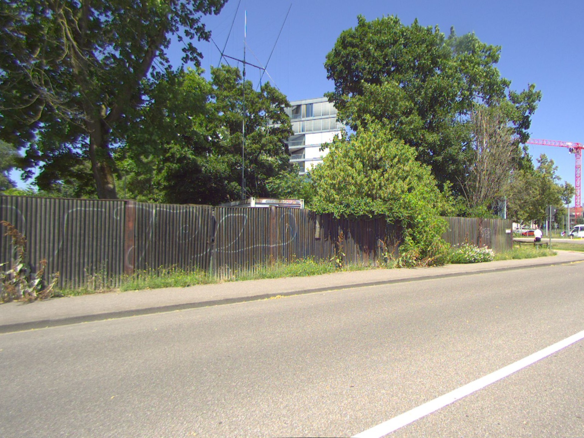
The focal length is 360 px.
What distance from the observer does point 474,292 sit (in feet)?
26.9

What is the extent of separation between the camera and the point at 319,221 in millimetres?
12066

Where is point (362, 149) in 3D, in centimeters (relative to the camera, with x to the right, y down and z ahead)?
(332, -312, 1661)

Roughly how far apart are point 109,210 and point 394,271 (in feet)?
27.3

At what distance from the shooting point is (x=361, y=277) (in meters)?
10.0

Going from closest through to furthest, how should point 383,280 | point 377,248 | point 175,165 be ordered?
point 383,280 → point 377,248 → point 175,165

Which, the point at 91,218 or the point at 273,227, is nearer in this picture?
the point at 91,218

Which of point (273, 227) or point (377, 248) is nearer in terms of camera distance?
point (273, 227)

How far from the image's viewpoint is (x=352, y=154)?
18.8m

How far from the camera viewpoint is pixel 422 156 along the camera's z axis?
67.6 feet

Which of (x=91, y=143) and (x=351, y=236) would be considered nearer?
(x=351, y=236)

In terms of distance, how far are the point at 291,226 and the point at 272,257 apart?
1.15 meters

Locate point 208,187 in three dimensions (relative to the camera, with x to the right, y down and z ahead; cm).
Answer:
(-645, -238, 2879)

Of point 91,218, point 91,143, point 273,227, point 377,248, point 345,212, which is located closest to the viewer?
point 91,218

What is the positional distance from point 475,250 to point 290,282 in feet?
36.1

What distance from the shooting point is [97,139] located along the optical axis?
1666 cm

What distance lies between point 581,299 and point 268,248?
26.0 ft

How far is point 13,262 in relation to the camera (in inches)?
308

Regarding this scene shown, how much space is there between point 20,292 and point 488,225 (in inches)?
748

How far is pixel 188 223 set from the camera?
9657mm

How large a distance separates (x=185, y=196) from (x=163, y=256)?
2481cm

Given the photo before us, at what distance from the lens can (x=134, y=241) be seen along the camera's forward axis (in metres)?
9.04

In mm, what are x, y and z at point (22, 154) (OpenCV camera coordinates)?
(-11410, -2617, 16153)
